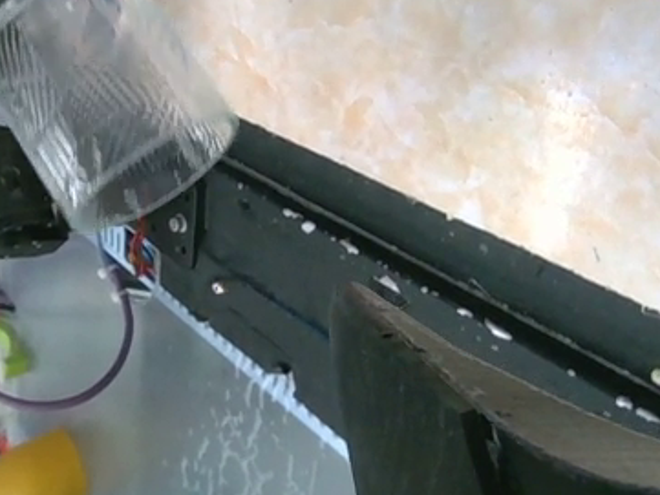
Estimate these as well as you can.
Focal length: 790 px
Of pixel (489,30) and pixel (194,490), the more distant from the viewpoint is pixel (194,490).
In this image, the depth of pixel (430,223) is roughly 16 inches.
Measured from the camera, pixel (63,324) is 30 inches away.
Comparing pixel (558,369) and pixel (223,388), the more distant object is pixel (223,388).
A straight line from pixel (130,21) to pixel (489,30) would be 6 inches long.
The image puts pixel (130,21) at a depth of 10 inches.
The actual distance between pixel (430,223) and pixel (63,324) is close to 19 inches.
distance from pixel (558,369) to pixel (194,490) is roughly 14 inches
